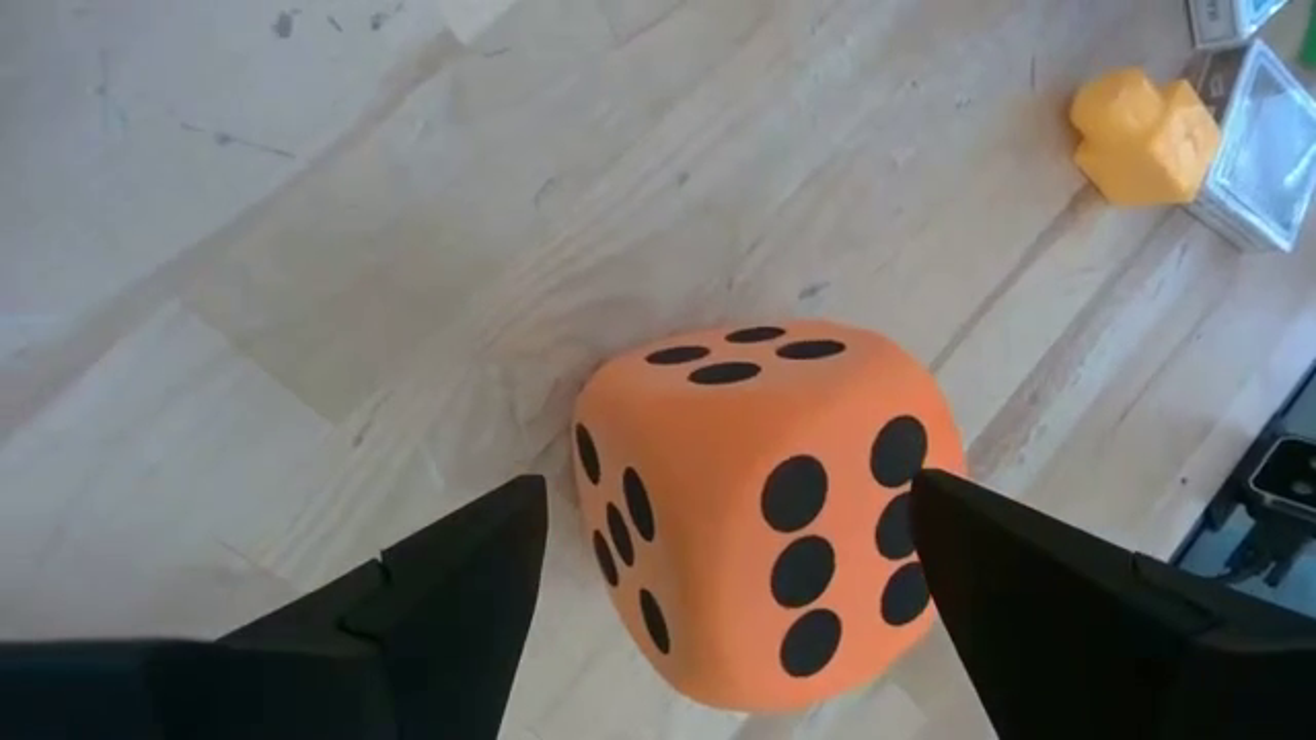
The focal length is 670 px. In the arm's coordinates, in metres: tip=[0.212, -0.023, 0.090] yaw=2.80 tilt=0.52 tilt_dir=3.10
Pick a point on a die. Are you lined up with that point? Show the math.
Die: at (761, 512)
Going straight down, the gripper lands at: (601, 420)
Offset right in the picture ≈ 0.018 m
Offset up in the picture ≈ -0.012 m
Picture right, in the arm's axes = (cos(yaw), sin(yaw)) = (cos(2.80), sin(2.80)) = (-0.942, 0.335)
Picture up, in the arm's axes = (-sin(yaw), cos(yaw)) = (-0.335, -0.942)
Move = offset right × picture right + offset up × picture up = 0.018 × (-0.942, 0.335) + (-0.012) × (-0.335, -0.942) = (-0.013, 0.017) m
Goal = tip + move = (0.212, -0.023) + (-0.013, 0.017) = (0.199, -0.006) m
Distance to move = √((-0.013)² + 0.017²) = 0.021 m
Lined up (within 0.02 m)? 0.021 ≥ 0.02, so no
